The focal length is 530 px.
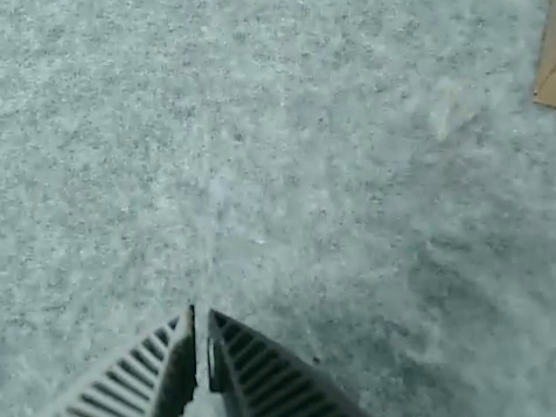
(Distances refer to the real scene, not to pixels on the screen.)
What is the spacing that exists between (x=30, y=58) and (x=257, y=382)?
0.591 ft

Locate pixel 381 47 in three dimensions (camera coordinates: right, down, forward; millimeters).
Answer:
(40, -63, 213)

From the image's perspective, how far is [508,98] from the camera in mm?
204

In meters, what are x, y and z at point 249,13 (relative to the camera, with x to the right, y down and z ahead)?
(-0.012, -0.080, 0.221)

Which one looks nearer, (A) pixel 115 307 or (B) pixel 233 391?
(B) pixel 233 391

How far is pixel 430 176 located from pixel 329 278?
5.2cm

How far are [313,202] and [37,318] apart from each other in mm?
104

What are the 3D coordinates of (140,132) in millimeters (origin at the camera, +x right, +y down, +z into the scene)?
(-53, -29, 202)

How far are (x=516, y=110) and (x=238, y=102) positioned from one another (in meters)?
0.103

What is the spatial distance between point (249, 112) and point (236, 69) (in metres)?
0.020

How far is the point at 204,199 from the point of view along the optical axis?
0.191 metres

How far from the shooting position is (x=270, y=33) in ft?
0.712

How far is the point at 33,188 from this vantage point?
19.4 cm

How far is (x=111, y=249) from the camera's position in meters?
0.184

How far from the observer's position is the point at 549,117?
20.2 centimetres

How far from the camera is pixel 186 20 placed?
0.725 ft

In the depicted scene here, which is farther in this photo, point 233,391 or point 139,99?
point 139,99

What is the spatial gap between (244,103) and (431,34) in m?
0.078

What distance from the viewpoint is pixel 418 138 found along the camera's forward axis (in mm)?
199

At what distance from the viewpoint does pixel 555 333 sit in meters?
0.172
